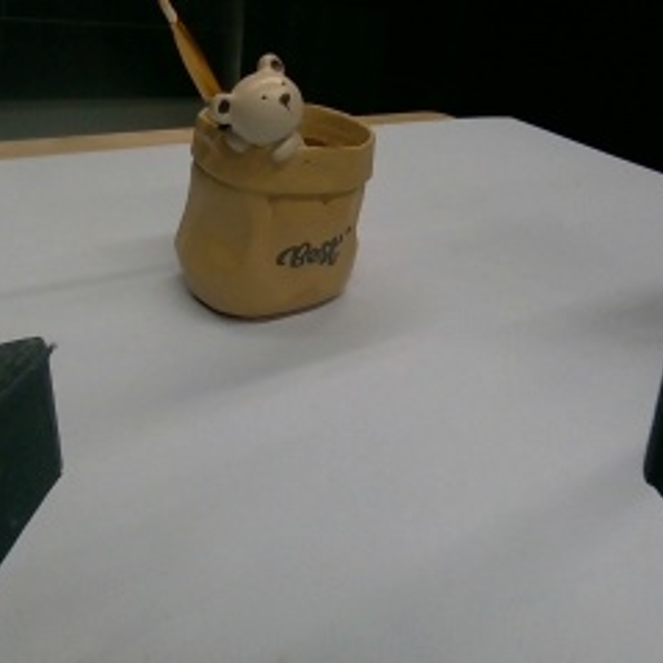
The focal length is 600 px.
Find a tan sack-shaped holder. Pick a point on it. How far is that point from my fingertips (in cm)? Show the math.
Where the fingertips would meet: pixel (342, 372), depth ≈ 11.4 cm
Tan sack-shaped holder: pixel (266, 241), depth ≈ 24.3 cm
Ahead = object depth − fingertip depth = 24.3 − 11.4 = 12.9 cm
Right of the fingertips ≈ -2.0 cm
Down from the fingertips ≈ -4.4 cm
Straight-line distance = √(ahead² + right² + down²) = √(12.9² + (-2.0)² + (-4.4)²) = 13.8 cm
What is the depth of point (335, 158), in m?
0.238
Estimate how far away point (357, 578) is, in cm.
16.5
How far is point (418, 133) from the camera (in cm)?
56.3
